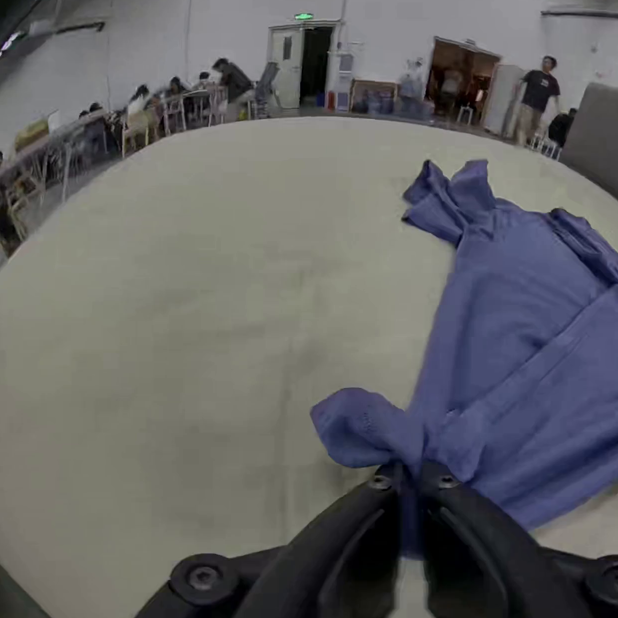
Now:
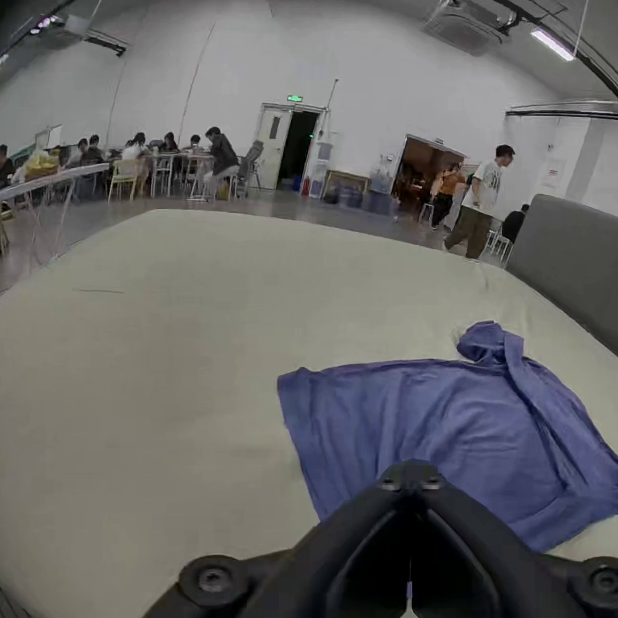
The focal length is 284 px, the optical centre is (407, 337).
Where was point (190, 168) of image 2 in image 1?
[203, 104]
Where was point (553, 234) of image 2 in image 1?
[611, 124]
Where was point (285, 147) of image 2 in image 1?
[303, 65]
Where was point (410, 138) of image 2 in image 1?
[438, 40]
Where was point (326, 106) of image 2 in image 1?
[340, 18]
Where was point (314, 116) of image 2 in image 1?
[329, 30]
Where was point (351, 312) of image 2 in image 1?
[389, 176]
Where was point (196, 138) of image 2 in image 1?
[204, 75]
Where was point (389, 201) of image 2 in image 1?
[422, 106]
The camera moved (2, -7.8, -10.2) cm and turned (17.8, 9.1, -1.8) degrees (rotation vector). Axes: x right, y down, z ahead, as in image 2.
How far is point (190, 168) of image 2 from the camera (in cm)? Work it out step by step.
Match in image 1: (203, 104)
Lens distortion: too large to triangulate
Depth by eye ≈ 343.6 cm
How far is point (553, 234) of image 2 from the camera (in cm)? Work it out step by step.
Match in image 1: (611, 124)
Lens distortion: too large to triangulate
Depth by eye ≈ 126.2 cm
